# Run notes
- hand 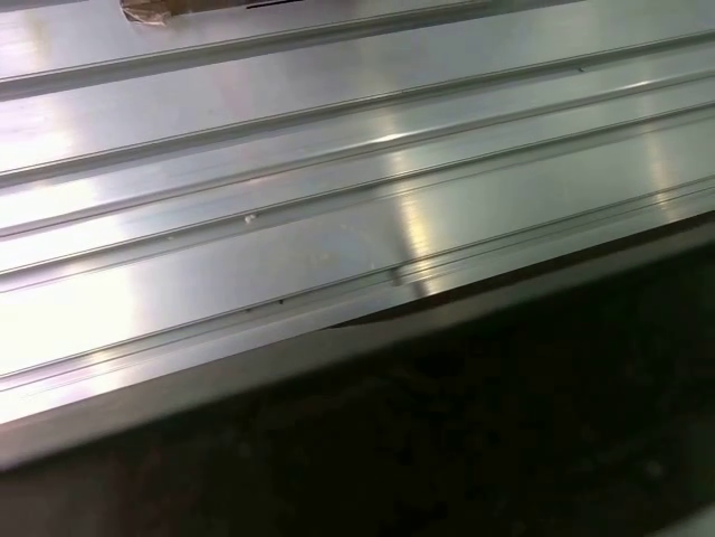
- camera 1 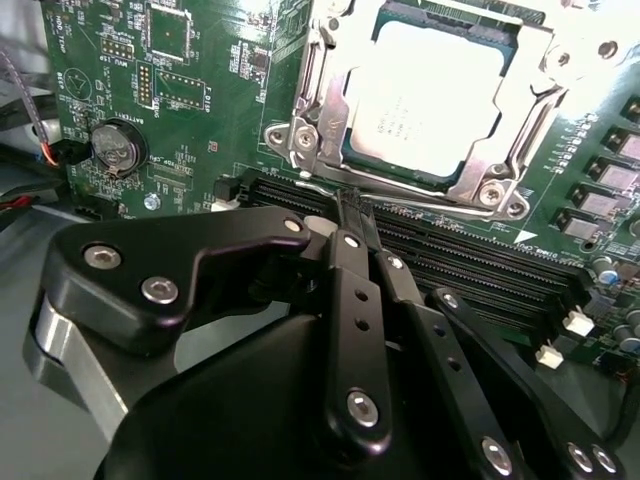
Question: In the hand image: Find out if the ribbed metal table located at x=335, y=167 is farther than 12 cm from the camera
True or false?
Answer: True.

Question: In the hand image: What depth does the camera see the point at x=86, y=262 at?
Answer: About 18.8 cm.

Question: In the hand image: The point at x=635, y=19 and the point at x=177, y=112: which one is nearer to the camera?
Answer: The point at x=177, y=112.

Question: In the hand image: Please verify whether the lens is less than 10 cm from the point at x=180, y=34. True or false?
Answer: False.

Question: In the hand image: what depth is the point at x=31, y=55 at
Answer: About 18.0 cm.

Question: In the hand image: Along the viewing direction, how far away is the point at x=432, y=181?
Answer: About 22.3 cm.

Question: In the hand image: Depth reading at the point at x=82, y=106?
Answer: About 18.4 cm.

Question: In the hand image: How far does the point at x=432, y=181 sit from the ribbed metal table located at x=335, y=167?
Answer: About 5.1 cm.

